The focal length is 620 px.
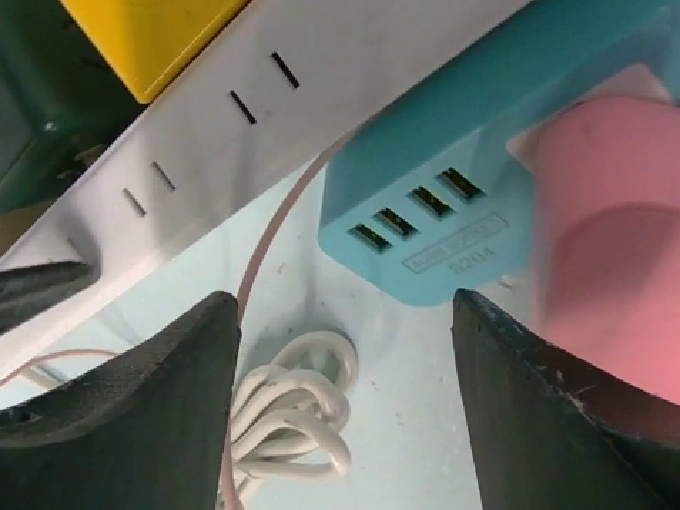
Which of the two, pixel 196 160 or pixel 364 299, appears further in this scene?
pixel 364 299

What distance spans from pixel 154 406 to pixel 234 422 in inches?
7.87

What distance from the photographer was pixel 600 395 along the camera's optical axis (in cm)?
8.5

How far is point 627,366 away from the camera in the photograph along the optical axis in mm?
139

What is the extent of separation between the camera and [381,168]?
0.151 metres

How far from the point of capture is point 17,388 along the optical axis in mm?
374

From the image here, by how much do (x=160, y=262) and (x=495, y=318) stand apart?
0.084 metres

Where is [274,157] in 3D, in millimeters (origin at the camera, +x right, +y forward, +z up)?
(-13, 126, 20)

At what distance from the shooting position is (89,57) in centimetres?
15.6

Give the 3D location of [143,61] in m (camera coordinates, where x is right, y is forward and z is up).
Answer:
(-0.039, 0.121, 0.038)

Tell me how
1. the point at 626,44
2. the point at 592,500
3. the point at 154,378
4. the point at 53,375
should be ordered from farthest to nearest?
the point at 53,375
the point at 626,44
the point at 154,378
the point at 592,500

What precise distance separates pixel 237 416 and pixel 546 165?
0.643ft

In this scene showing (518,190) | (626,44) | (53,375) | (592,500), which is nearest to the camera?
(592,500)

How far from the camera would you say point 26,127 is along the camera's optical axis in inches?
5.90

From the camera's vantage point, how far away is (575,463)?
0.230ft

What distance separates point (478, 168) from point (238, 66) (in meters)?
0.058

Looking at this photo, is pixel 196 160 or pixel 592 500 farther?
pixel 196 160

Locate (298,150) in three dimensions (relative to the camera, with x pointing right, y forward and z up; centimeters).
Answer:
(-0.8, 12.3, 2.1)

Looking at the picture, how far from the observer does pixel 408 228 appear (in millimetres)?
163

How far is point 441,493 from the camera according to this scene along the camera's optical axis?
0.276 meters

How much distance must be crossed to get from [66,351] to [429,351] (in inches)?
8.22

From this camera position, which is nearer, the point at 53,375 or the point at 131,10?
the point at 131,10

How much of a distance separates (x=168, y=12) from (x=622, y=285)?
10.3 centimetres
